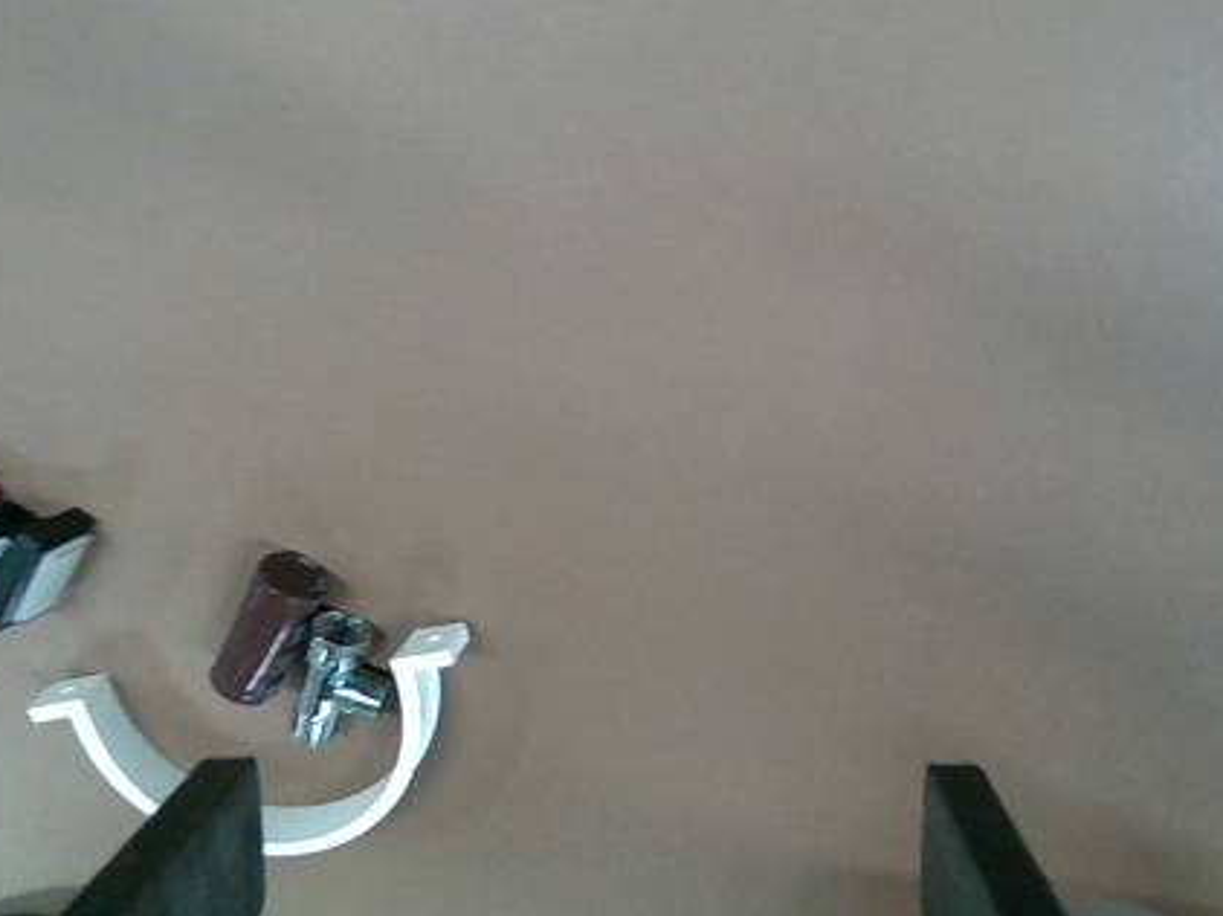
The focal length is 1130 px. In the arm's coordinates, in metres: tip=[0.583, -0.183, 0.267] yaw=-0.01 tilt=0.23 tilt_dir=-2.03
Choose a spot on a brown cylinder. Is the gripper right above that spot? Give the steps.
Brown cylinder: pixel (268, 621)
Going straight down, the gripper lands at: (705, 358)
Error right in the image ≈ -0.176 m
Error up in the image ≈ -0.108 m
Image right, in the arm's axes = (cos(yaw), sin(yaw)) = (cos(-0.01), sin(-0.01)) = (1.000, -0.010)
Image up, in the arm's axes = (-sin(yaw), cos(yaw)) = (0.010, 1.000)
Move = error right × image right + error up × image up = -0.176 × (1.000, -0.010) + (-0.108) × (0.010, 1.000) = (-0.177, -0.106) m
Target = tip + move = (0.583, -0.183) + (-0.177, -0.106) = (0.406, -0.289) m
Length of the move = √((-0.177)² + (-0.106)²) = 0.206 m
Lined up (within 0.02 m)? 0.206 ≥ 0.02, so no
